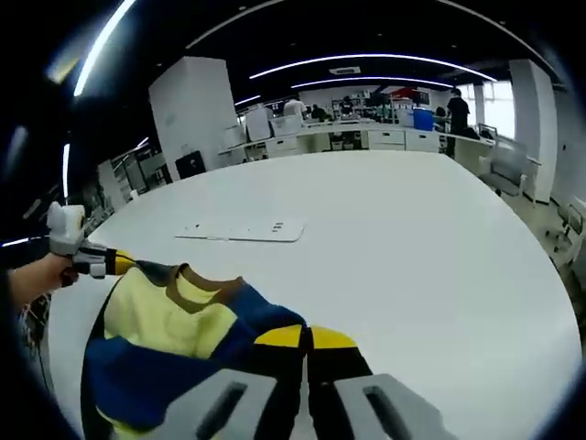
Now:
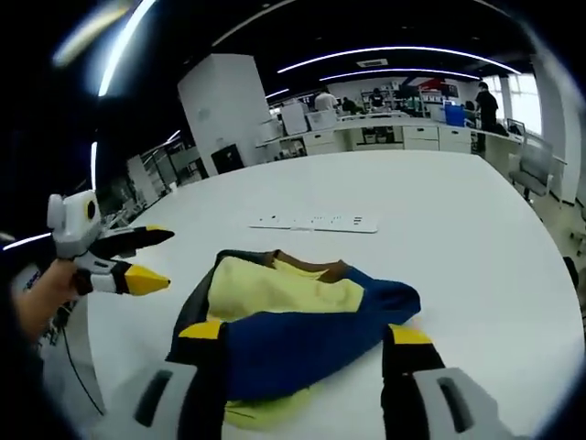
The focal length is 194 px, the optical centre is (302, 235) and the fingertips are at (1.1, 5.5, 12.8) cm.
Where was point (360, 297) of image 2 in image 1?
[226, 330]
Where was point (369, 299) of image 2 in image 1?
[243, 330]
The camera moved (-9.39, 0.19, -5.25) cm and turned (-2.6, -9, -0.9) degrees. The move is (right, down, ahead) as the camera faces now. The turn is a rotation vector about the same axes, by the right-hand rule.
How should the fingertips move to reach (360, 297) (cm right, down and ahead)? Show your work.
Same point in image 1: (226, 330)
Lens distortion: too large to triangulate
Depth by eye ≈ 17.7 cm
Right of the camera ≈ 5.7 cm
Down from the camera ≈ 6.0 cm
Offset = (right, down, depth) − fingertips = (5.7, 6.0, 17.7) − (1.1, 5.5, 12.8) = (4.6, 0.5, 4.9) cm
Is that point where the fingertips would close? no
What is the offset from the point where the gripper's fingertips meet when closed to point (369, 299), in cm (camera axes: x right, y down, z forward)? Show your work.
Same point in image 1: (243, 330)
Lens distortion: too large to triangulate
Depth by eye ≈ 18.0 cm
Right of the camera ≈ 6.8 cm
Down from the camera ≈ 6.4 cm
Offset = (right, down, depth) − fingertips = (6.8, 6.4, 18.0) − (1.1, 5.5, 12.8) = (5.7, 0.9, 5.2) cm
Is that point where the fingertips would close? no
